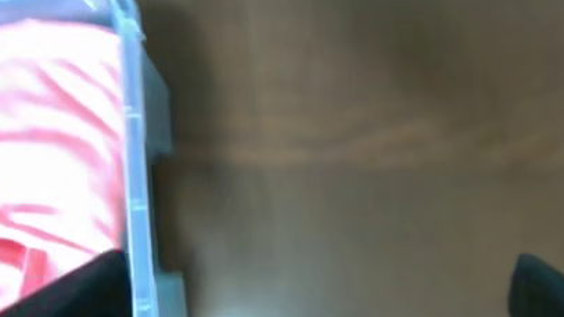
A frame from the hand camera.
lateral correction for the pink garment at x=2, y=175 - Left by 17.2 cm.
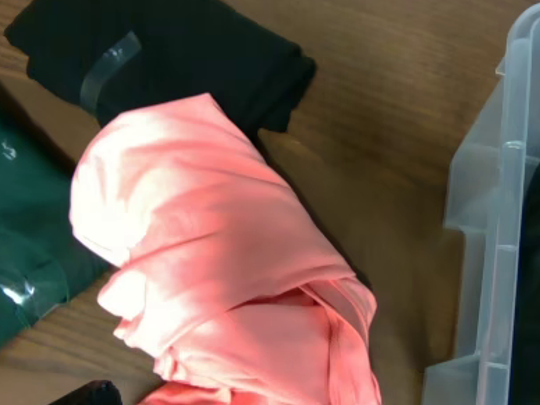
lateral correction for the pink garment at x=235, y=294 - Left by 5.0 cm.
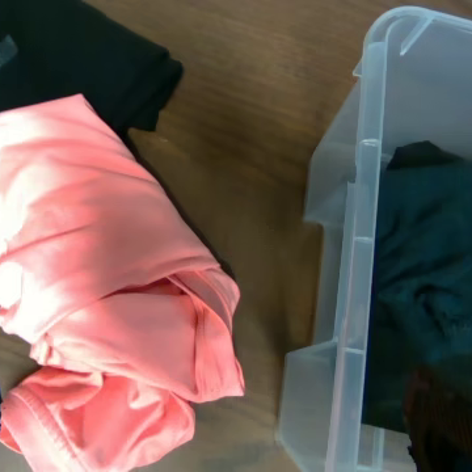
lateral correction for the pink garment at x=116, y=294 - Left by 4.5 cm.
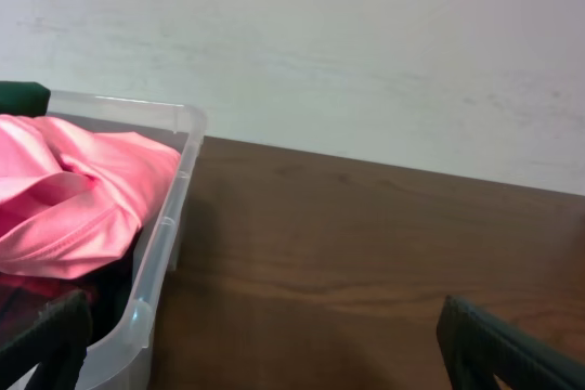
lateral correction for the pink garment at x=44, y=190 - Left by 10.9 cm.
